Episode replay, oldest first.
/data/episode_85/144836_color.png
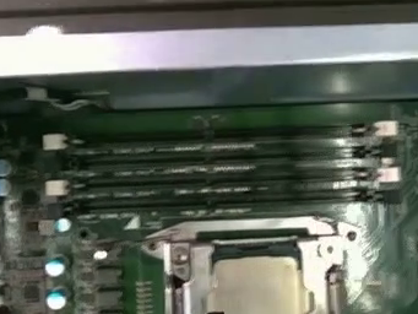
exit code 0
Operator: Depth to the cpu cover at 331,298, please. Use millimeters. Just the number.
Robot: 229
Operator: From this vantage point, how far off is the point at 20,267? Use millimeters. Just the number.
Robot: 223
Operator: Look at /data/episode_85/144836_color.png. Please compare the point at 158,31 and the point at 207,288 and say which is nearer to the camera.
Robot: point at 158,31
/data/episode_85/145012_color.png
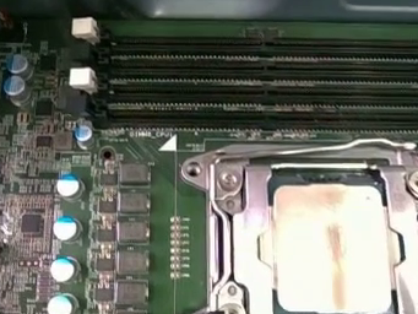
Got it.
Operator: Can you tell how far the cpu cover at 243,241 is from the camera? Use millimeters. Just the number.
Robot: 170
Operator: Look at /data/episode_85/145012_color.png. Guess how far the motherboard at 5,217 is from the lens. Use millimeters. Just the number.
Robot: 170
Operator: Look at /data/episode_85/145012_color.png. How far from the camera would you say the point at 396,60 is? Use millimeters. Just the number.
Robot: 198
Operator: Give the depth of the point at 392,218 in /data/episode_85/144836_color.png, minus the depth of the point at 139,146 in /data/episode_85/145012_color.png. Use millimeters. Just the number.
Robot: 57
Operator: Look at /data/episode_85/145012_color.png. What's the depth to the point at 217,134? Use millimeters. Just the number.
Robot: 185
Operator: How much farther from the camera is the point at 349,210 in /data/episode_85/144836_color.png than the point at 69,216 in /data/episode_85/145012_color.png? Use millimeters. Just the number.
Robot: 72
